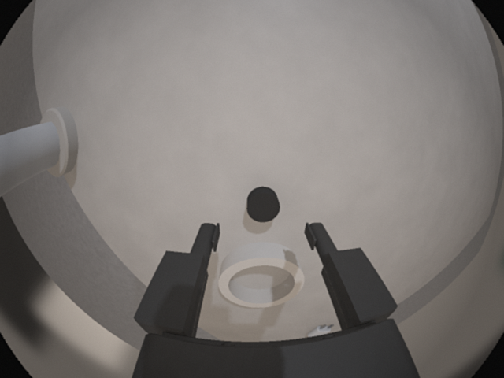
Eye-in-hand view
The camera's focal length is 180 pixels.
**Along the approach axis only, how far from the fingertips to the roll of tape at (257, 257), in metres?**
0.015 metres

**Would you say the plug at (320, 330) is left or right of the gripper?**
right

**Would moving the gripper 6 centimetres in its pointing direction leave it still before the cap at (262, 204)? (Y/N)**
N

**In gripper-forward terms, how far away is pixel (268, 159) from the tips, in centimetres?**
4.0 centimetres

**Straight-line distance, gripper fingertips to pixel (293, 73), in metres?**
0.127 metres

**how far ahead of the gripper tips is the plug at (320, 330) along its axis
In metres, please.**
0.026 metres

